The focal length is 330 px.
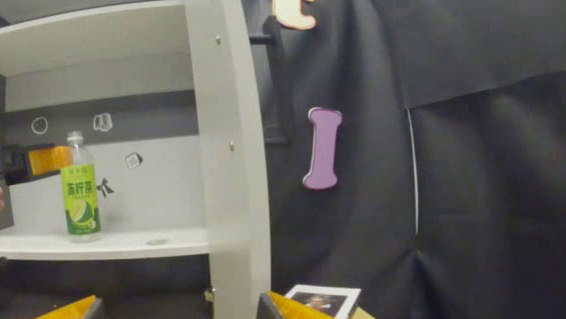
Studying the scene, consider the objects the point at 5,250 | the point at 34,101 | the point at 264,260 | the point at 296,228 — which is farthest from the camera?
the point at 296,228

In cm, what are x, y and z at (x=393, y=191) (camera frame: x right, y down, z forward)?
(39.8, 11.7, 107.7)

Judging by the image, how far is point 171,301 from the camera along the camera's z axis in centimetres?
67.1

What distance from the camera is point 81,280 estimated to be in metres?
0.638

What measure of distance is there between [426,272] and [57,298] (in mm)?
1160

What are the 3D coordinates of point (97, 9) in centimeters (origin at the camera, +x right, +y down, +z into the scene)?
(-27.9, -29.2, 40.7)

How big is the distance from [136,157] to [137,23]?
325mm

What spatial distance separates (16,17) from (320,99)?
3.038ft

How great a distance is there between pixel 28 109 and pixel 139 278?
55.7 centimetres

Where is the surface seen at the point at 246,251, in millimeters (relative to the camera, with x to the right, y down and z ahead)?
(-24, 75, 221)

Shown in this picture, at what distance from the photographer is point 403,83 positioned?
107.1 centimetres

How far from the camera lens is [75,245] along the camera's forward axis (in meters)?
0.419

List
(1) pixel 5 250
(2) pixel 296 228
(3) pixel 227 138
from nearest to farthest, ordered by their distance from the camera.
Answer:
(3) pixel 227 138
(1) pixel 5 250
(2) pixel 296 228

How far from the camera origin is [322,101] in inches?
40.82

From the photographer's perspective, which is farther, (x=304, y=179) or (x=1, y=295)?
(x=304, y=179)

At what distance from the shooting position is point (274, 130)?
0.972 m

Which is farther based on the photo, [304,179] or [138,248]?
[304,179]

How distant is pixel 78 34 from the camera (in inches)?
17.91

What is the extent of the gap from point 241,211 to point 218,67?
0.142 meters

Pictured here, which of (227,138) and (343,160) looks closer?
(227,138)

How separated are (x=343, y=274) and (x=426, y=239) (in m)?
0.328

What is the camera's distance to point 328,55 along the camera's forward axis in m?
1.059

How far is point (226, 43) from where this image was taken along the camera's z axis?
22.4 centimetres
